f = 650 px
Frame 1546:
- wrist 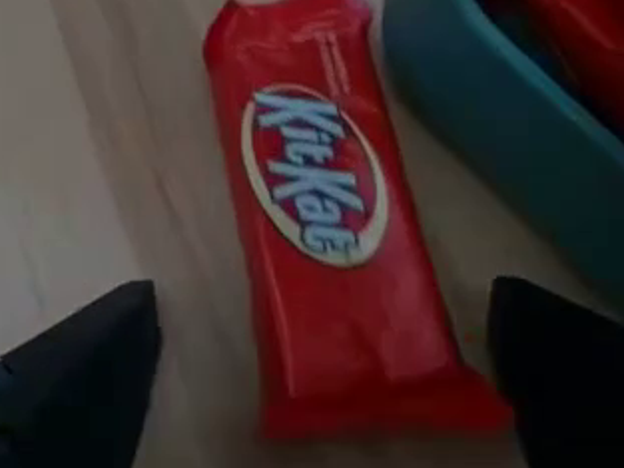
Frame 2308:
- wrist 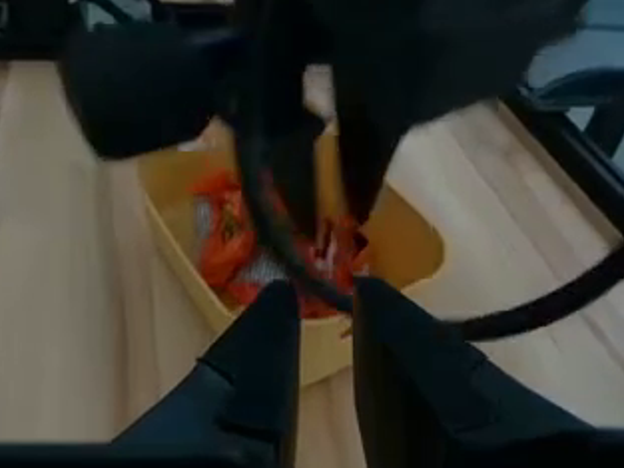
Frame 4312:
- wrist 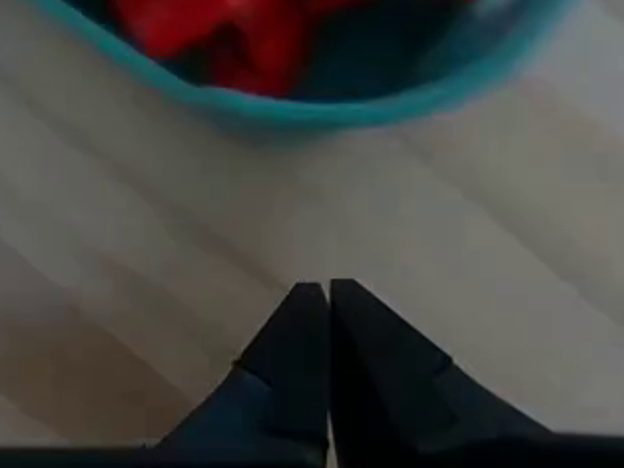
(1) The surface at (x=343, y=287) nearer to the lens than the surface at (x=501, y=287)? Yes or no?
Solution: yes
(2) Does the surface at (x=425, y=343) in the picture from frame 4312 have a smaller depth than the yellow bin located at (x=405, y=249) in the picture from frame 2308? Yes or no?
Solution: yes
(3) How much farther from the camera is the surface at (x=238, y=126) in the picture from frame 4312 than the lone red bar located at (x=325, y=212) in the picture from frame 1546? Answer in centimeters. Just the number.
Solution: 2.2
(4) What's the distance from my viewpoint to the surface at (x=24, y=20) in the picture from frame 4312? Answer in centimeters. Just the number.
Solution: 12.4
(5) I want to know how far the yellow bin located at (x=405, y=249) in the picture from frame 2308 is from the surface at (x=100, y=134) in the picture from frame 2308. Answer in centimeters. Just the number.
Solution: 17.3
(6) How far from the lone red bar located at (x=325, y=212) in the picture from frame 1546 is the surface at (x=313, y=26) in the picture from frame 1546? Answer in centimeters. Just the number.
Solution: 3.9
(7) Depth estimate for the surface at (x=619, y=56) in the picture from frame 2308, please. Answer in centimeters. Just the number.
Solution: 303.1
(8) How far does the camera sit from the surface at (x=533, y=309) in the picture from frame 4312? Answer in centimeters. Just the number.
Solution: 13.4
